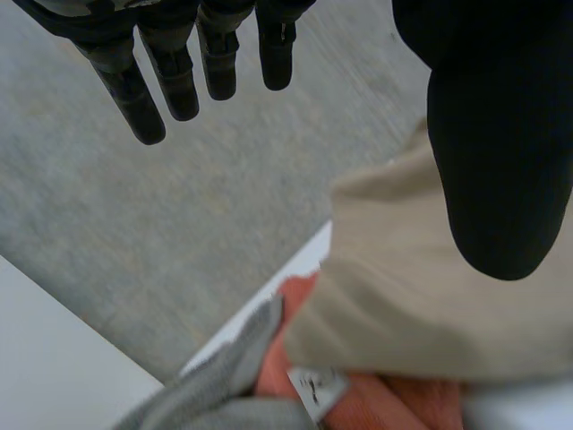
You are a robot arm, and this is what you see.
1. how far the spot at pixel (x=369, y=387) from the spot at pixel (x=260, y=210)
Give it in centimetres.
38.5 cm
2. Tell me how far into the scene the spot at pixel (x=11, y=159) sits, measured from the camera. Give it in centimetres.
47.3 cm
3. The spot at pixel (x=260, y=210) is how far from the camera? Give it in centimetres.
56.7 cm
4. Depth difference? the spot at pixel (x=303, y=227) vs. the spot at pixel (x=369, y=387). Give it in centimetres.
37.7 cm
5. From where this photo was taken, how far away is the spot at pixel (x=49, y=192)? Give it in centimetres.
48.9 cm
